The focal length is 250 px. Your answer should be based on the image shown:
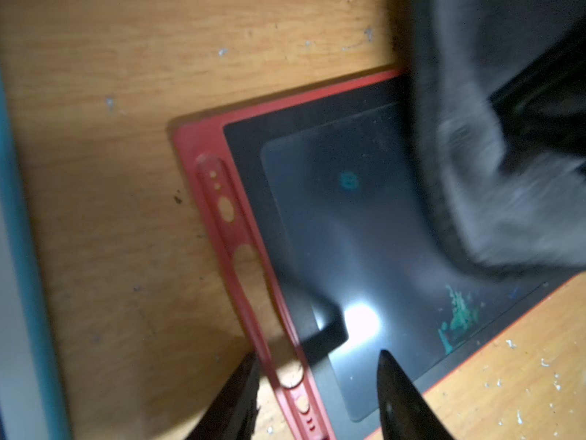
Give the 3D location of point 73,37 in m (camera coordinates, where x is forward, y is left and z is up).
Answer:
(0.074, 0.061, 0.048)

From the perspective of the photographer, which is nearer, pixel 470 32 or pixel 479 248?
pixel 470 32

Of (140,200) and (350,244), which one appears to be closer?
(140,200)

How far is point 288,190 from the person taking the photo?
9.4 centimetres

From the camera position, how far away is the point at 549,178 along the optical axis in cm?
9.2

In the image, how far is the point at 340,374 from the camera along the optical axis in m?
0.11

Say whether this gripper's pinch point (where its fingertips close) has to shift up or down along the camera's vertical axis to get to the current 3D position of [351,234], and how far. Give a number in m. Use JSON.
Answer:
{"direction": "up", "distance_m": 0.045}

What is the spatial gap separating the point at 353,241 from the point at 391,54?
75 mm

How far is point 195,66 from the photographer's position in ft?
0.27

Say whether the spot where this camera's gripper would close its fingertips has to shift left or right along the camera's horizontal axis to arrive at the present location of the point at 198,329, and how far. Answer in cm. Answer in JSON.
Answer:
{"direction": "left", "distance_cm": 4.0}

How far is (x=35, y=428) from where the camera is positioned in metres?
0.08

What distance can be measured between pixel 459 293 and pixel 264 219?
0.11m

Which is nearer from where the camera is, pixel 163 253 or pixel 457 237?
pixel 163 253

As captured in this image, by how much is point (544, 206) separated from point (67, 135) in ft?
0.57

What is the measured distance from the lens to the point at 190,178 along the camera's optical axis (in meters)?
0.09

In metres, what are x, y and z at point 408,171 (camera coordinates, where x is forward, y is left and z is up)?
(0.108, -0.053, 0.020)

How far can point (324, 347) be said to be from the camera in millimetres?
104

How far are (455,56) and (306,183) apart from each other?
75 mm

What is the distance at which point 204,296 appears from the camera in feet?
0.29

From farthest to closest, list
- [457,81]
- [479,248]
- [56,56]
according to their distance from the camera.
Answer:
[479,248] → [457,81] → [56,56]

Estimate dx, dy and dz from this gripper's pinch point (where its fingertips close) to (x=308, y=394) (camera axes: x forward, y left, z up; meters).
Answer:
(0.009, 0.001, -0.019)

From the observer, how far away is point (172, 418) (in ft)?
0.29

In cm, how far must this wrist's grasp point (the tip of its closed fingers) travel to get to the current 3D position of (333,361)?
1.7

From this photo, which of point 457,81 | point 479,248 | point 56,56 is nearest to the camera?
point 56,56

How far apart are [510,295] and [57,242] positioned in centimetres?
20.8

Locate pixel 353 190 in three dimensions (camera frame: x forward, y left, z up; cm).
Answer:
(10.1, -2.6, 1.1)

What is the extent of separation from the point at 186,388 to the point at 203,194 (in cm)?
6.4
